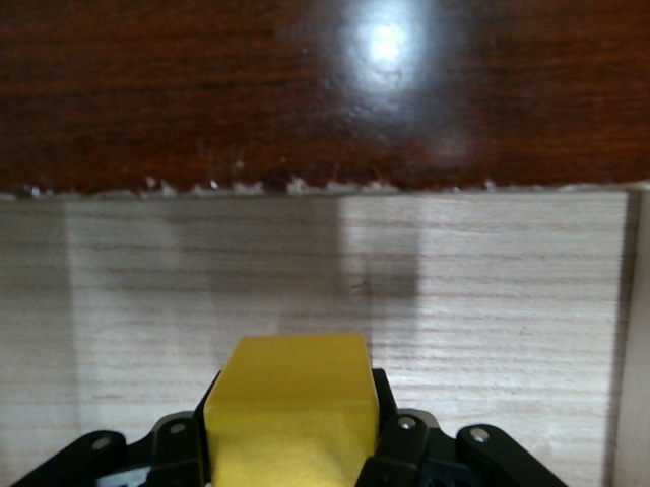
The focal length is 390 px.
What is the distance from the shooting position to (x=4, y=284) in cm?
16.6

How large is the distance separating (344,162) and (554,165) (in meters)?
0.040

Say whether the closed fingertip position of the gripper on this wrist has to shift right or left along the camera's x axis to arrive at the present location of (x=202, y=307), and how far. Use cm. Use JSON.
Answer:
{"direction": "left", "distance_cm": 4.3}

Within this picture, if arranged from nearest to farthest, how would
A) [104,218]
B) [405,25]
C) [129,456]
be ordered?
[405,25] < [129,456] < [104,218]

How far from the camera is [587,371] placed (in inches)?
6.75

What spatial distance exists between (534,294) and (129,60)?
168mm

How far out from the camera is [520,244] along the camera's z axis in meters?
0.165

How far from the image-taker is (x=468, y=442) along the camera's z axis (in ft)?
0.336

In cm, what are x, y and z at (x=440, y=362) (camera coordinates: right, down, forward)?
(4.9, 5.1, 17.1)

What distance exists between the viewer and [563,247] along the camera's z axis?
0.165 meters

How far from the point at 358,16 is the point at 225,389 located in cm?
10.4

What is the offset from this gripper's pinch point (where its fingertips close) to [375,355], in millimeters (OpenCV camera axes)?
(32, -12, 7)

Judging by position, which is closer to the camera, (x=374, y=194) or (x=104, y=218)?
(x=374, y=194)

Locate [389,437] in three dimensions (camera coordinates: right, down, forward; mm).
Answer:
(17, 53, 107)

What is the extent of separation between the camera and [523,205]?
164 mm

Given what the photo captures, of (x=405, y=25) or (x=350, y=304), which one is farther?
(x=350, y=304)

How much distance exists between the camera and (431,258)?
166mm

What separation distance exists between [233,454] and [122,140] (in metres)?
0.088

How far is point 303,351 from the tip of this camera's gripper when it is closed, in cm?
3.2

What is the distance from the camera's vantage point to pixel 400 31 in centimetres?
7.2

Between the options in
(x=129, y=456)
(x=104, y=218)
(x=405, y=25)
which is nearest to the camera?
(x=405, y=25)

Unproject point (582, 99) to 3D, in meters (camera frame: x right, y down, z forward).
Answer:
(0.048, -0.028, 0.074)

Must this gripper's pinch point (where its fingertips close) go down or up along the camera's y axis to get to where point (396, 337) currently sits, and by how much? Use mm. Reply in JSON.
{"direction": "up", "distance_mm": 20}

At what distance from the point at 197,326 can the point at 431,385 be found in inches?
4.14

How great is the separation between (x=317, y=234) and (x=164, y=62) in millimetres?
100

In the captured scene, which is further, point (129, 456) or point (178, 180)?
point (129, 456)

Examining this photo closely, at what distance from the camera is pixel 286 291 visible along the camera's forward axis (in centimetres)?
16.8
